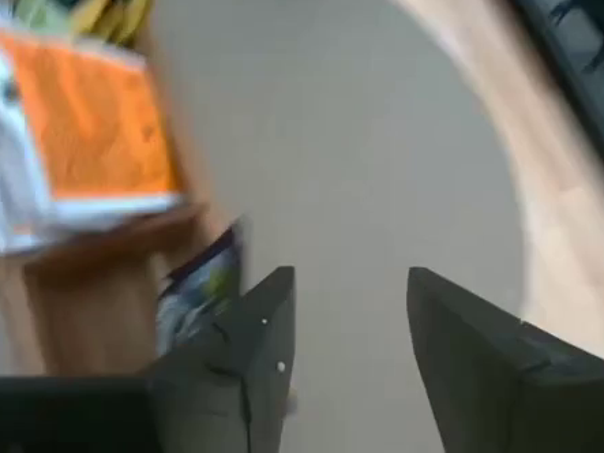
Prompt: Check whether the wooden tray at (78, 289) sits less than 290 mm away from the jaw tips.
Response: Yes.

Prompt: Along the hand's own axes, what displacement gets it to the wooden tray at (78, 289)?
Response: Left 111 mm; down 41 mm; forward 66 mm.

